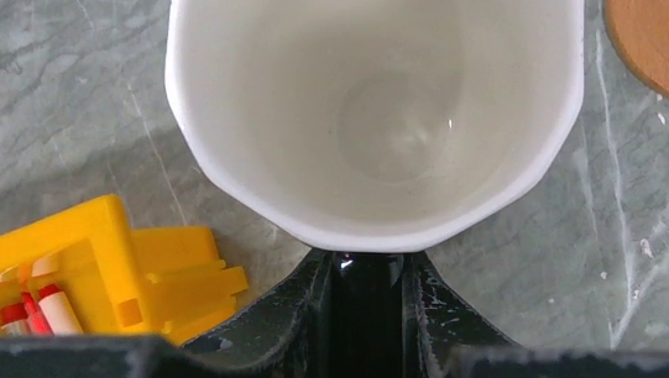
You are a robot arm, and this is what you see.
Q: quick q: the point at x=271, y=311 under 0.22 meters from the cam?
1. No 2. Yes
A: 2
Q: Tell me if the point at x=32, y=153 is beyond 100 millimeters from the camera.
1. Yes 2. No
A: 1
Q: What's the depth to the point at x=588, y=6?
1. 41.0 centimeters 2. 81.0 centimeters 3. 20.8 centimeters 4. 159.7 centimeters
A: 3
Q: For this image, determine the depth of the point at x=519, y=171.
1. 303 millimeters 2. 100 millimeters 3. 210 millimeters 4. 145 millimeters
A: 2
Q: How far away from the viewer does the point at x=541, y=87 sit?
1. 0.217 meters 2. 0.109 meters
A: 2
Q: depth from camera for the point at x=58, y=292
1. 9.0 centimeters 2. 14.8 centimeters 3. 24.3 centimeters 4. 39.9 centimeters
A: 3
